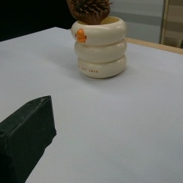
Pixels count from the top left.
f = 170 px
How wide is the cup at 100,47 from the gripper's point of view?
10 cm
